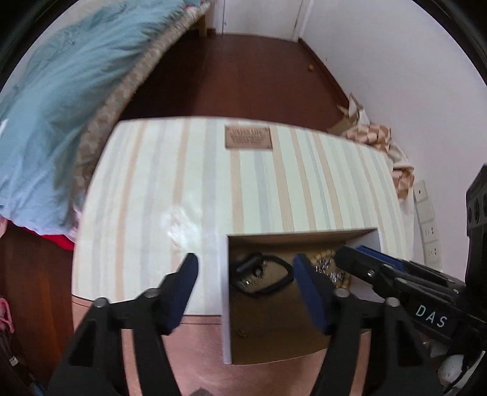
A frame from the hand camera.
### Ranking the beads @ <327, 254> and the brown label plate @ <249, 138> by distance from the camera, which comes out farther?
the brown label plate

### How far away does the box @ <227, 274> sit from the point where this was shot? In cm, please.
14.8cm

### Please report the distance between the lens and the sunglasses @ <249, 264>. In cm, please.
18.6cm

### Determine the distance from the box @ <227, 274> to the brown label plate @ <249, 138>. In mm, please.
216mm

